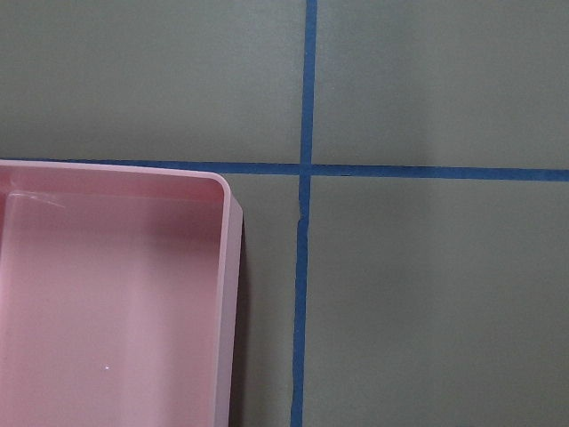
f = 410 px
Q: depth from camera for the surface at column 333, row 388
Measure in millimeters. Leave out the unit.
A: 357
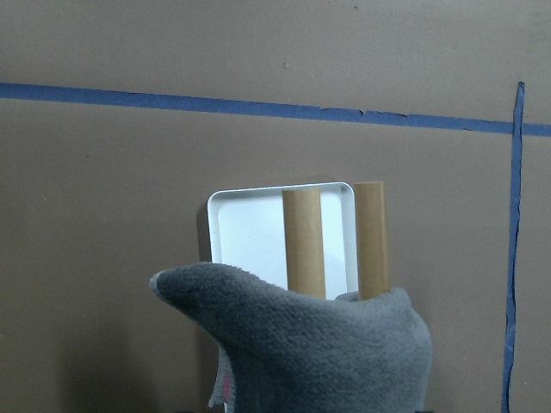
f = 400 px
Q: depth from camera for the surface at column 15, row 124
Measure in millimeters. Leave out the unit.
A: 257
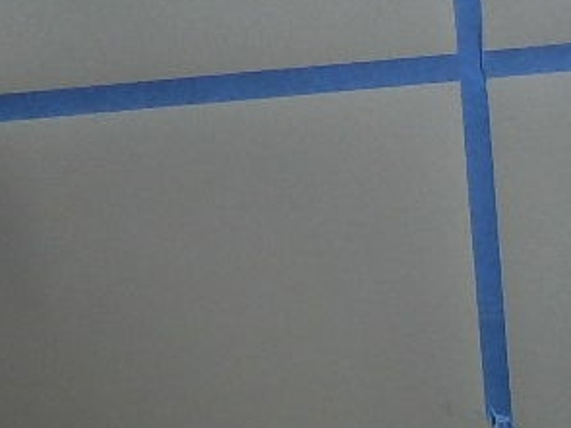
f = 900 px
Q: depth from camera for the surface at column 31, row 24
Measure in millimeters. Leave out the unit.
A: 348
